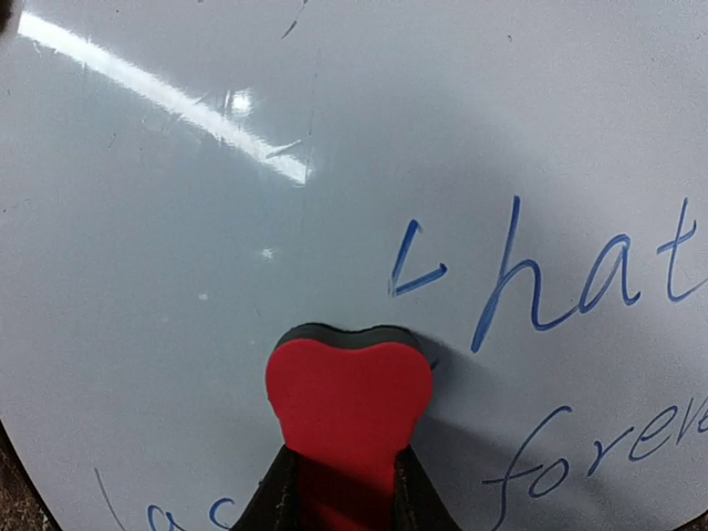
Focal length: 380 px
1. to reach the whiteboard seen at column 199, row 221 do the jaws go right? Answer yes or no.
No.
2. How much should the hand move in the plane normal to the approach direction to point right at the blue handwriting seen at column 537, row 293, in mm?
54 millimetres right, 38 millimetres up.
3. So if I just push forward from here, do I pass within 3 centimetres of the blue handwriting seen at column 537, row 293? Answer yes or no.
No.
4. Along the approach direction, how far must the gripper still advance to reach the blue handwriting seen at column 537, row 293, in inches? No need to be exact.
1 inch.
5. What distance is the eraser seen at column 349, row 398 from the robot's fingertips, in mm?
25 millimetres.
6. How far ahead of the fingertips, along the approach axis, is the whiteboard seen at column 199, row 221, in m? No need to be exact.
0.03 metres.
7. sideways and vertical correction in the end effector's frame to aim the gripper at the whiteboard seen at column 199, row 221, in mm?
38 millimetres left, 57 millimetres up.
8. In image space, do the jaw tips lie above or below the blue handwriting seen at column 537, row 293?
Below.
